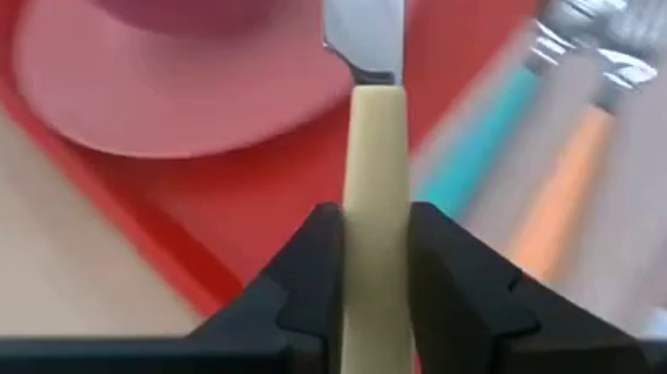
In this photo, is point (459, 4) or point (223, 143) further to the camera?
point (459, 4)

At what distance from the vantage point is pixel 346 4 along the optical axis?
10.9cm

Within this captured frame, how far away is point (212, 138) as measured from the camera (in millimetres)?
271

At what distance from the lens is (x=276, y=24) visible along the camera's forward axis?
32.9cm

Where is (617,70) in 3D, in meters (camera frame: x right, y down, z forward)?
(0.141, -0.058, 0.267)

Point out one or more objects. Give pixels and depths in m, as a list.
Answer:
- orange-handled fork (573, 203): 0.229 m
- knife (365, 54): 0.110 m

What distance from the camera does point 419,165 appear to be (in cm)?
25.6

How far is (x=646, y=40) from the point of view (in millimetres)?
272

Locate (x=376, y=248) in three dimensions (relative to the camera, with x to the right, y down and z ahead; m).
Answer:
(0.008, 0.011, 0.101)

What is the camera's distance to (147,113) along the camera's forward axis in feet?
0.978

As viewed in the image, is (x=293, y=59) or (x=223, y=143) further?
(x=293, y=59)

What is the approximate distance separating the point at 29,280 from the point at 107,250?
0.042 meters

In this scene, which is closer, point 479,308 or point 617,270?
point 479,308

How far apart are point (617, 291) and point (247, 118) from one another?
0.185 meters

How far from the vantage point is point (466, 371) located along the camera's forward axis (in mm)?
71

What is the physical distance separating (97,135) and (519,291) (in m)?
0.265

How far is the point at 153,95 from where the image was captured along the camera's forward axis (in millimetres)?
310

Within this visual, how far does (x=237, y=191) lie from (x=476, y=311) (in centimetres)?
21.9
